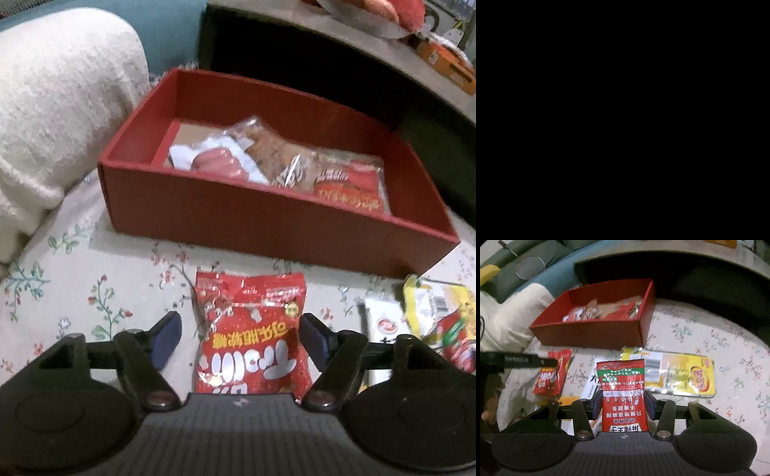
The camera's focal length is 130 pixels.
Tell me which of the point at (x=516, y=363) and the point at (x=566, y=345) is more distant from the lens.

point at (x=566, y=345)

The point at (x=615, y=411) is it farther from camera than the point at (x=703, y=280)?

No.

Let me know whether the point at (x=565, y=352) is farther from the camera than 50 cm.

No.

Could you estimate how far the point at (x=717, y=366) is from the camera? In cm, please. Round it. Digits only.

19

